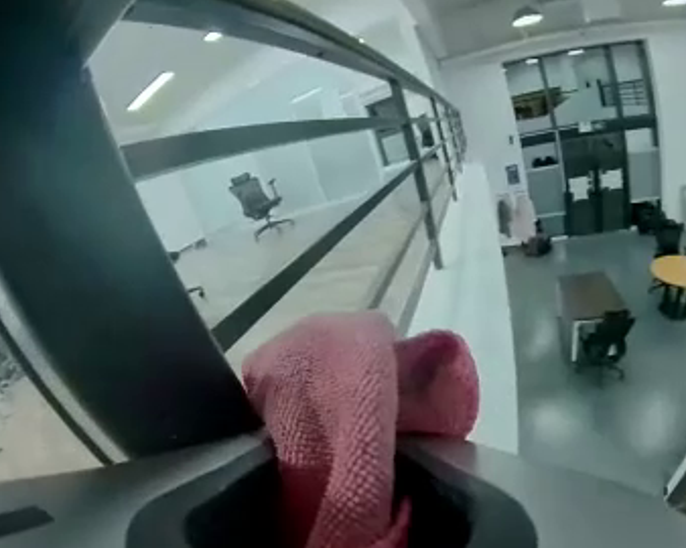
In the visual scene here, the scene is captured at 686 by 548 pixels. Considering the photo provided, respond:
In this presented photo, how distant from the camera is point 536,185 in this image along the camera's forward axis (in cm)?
717.6

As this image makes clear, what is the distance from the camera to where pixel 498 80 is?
618.7 centimetres

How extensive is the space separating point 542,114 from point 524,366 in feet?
20.178

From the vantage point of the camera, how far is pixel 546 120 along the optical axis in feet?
20.986

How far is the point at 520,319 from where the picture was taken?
534.7 cm

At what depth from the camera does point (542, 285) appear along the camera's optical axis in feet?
19.698

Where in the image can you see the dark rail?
(76, 70)

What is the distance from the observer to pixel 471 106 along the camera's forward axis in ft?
21.991

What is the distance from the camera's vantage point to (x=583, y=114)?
19.534 feet

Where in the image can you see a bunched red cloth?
[350,394]

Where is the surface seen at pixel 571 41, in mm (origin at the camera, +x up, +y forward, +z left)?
(5262, 5000, -5143)

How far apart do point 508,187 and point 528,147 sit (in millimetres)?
1184

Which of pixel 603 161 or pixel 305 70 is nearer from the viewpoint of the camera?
pixel 305 70

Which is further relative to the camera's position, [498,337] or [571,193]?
[571,193]

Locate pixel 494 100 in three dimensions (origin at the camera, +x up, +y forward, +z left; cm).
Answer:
(420.5, 644.2, -365.0)

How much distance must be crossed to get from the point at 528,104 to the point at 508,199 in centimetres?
247.8

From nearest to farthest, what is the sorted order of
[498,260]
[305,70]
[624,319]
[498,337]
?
[498,337] → [498,260] → [624,319] → [305,70]

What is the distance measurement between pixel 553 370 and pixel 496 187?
16.524 ft

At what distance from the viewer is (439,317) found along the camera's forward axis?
45.12 inches
